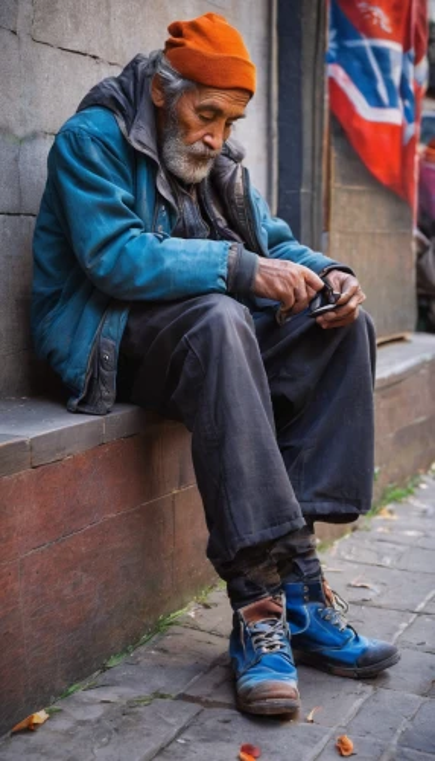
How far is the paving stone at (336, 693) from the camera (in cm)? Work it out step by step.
Endpoints: (299, 687), (372, 688)
Physical size: about 19.7 cm
Apparent size = sqrt((372 - 299)^2 + (688 - 687)^2) = 73 px
Focal length: about 1040 px
Distance from the camera = focal length * physical size / apparent size = 1040 * 19.7 / 73 = 280.7 cm
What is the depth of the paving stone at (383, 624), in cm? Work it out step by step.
Endpoints: (348, 614), (409, 621)
Physical size: about 20.0 cm
Apparent size = sqrt((409 - 348)^2 + (621 - 614)^2) = 61 px
Distance from the camera = focal length * physical size / apparent size = 1040 * 20.0 / 61 = 341.0 cm
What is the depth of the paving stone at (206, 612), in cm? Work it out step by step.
Endpoints: (181, 619), (231, 619)
Physical size: about 16.1 cm
Apparent size = 231 - 181 = 50 px
Distance from the camera = focal length * physical size / apparent size = 1040 * 16.1 / 50 = 334.9 cm
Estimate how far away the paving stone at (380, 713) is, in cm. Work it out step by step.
Endpoints: (355, 744), (407, 692)
Physical size: about 18.9 cm
Apparent size = sqrt((407 - 355)^2 + (744 - 692)^2) = 74 px
Distance from the camera = focal length * physical size / apparent size = 1040 * 18.9 / 74 = 265.6 cm
